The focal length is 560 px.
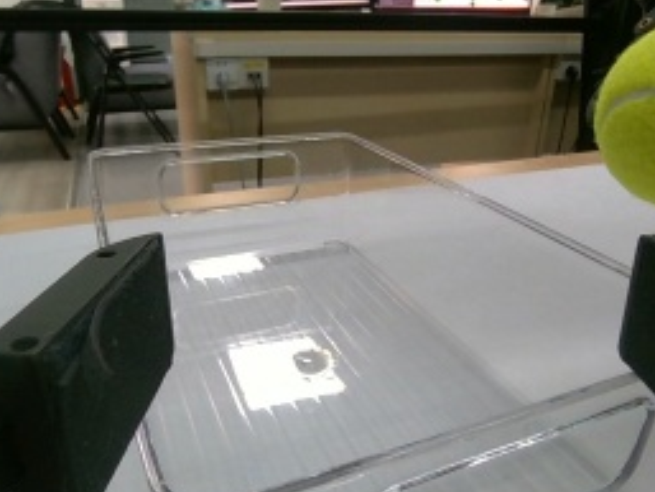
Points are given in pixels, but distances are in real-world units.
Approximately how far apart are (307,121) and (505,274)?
3.663 ft

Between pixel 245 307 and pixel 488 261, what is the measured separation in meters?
0.163

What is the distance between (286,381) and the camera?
26.2cm

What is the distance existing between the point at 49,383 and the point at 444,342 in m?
0.247

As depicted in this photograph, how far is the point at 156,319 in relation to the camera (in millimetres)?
91

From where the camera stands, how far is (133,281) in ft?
0.275

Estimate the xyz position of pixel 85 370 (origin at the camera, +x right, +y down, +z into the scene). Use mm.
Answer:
(-30, 16, 70)

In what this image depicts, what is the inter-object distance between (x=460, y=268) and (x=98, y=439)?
0.313 meters

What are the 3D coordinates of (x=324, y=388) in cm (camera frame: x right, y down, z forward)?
(-0.1, 6.7, 25.7)

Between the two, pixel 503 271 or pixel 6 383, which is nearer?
pixel 6 383

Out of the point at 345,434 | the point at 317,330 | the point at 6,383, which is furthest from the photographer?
the point at 317,330

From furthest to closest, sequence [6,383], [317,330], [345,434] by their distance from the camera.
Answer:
[317,330], [345,434], [6,383]

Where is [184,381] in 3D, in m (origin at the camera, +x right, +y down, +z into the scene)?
(-0.067, 0.064, 0.262)

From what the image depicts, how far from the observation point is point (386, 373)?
0.268m

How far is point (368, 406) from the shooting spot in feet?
0.808

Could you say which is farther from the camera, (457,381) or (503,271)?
(503,271)

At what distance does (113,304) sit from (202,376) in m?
0.196

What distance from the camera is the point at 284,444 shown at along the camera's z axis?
224mm

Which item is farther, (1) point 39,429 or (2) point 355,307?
(2) point 355,307

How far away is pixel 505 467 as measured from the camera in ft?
0.683

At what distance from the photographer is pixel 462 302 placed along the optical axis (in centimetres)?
32.5

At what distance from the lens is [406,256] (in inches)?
14.84
